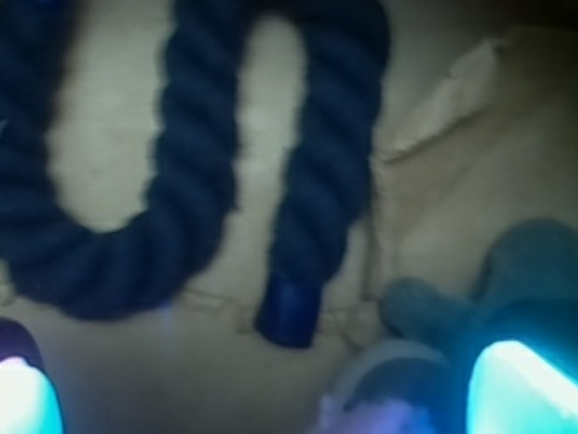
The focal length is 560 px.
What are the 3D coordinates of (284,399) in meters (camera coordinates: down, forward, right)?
(0.038, 0.121, -0.001)

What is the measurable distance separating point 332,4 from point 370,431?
3.40 inches

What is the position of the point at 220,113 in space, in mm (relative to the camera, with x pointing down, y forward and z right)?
(-20, 109, -13)

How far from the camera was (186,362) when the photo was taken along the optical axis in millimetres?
119

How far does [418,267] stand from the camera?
0.393 ft

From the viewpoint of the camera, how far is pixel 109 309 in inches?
4.32

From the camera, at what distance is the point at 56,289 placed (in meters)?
0.10

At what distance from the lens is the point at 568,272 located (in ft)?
0.40

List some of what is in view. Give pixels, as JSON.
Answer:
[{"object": "navy blue rope", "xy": [173, 135]}]

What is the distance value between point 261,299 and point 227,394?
0.83 inches

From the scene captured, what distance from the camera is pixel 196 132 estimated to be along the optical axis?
108 millimetres

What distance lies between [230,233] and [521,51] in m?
0.07

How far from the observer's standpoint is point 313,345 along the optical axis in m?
0.12

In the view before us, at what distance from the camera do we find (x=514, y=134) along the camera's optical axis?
0.12 meters
